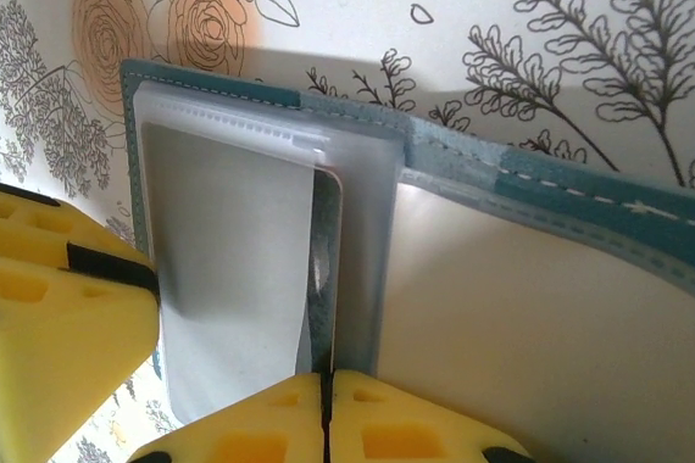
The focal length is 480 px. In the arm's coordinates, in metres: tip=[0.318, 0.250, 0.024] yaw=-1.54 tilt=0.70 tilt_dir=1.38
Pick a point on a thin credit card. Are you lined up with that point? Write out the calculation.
Thin credit card: at (324, 262)
Spot straight below the gripper: (353, 372)
Offset right in the image ~ -0.005 m
Offset up in the image ~ 0.025 m
Image right, in the arm's axes = (cos(yaw), sin(yaw)) = (cos(-1.54), sin(-1.54)) = (0.031, -1.000)
Image up, in the arm's axes = (-sin(yaw), cos(yaw)) = (1.000, 0.031)
Move = offset right * image right + offset up * image up = -0.005 * (0.031, -1.000) + 0.025 * (1.000, 0.031) = (0.025, 0.006) m
Goal = tip + move = (0.318, 0.250) + (0.025, 0.006) = (0.343, 0.256) m
Distance to move = sqrt(0.025**2 + 0.006**2) = 0.026 m
Lined up (within 0.02 m)? 0.026 >= 0.02, so no
